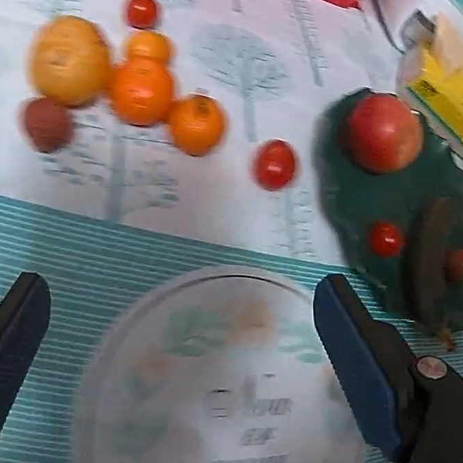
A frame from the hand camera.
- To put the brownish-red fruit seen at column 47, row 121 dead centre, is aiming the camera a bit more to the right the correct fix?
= no
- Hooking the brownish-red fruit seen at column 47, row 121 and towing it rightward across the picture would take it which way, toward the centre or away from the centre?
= toward the centre
